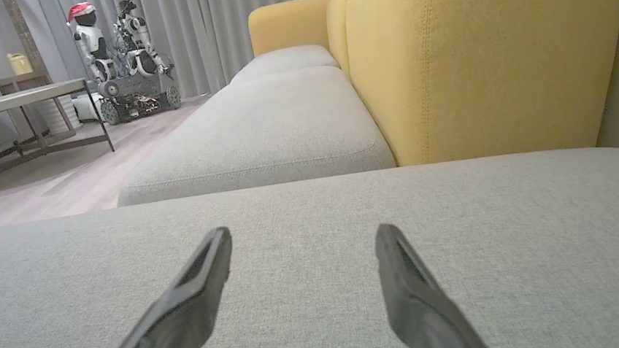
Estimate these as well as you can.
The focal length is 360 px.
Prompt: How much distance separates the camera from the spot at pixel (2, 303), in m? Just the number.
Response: 0.314

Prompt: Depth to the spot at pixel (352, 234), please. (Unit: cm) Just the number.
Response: 32.5

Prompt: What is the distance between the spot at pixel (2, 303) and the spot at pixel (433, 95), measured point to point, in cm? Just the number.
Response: 60.2

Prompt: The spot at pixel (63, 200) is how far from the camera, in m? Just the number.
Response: 1.628

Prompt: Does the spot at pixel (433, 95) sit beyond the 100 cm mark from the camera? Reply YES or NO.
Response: NO.

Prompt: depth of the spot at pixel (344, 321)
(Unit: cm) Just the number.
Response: 23.5

